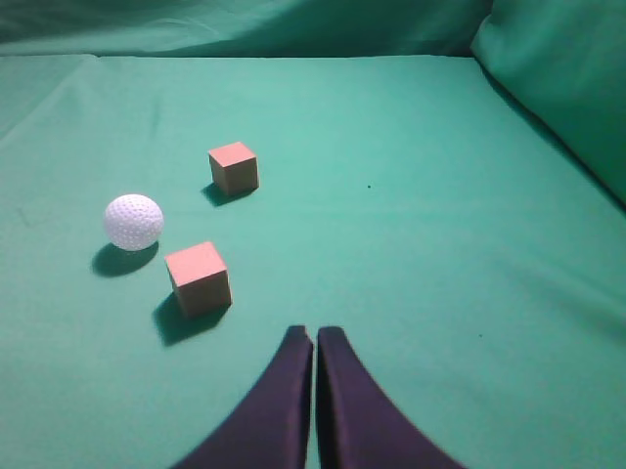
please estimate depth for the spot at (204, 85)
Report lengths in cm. Approx. 59.2 centimeters.
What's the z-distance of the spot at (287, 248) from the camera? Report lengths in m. Approx. 0.350 meters.
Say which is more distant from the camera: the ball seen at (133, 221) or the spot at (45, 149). The spot at (45, 149).
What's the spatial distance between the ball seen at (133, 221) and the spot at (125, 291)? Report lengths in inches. Approx. 1.8 inches.
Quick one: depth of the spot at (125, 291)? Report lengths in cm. Approx. 31.6 centimeters.
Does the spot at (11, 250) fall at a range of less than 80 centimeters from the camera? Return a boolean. True
